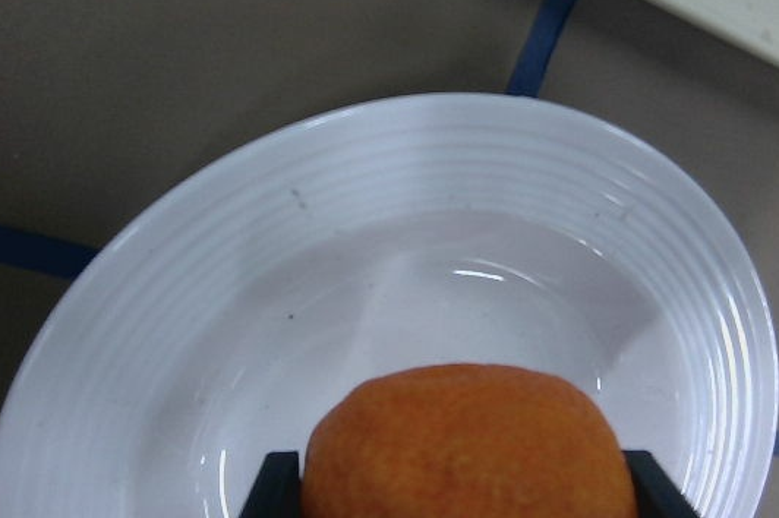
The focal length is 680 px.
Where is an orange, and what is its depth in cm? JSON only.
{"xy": [454, 474], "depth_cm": 12.4}
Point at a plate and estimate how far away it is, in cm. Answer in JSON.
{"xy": [396, 233], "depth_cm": 17.5}
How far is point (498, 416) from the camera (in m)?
0.135
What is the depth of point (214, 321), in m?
0.166
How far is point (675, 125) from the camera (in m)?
0.213
